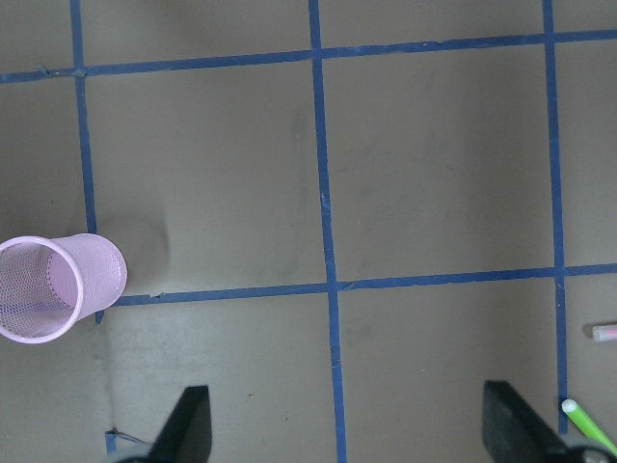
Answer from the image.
Q1. Which way is the green pen from the gripper, left or right? Answer in JSON.
A1. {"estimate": "right"}

Q2. What vertical jog, in the gripper's own frame, puts the fingertips in line with the green pen, in millimeters? Answer in JSON. Positive means up.
A2. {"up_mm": -163}

Q3. Find the distance between the green pen and the camera. (Unit: millimeters) Answer in JSON.
A3. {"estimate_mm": 463}

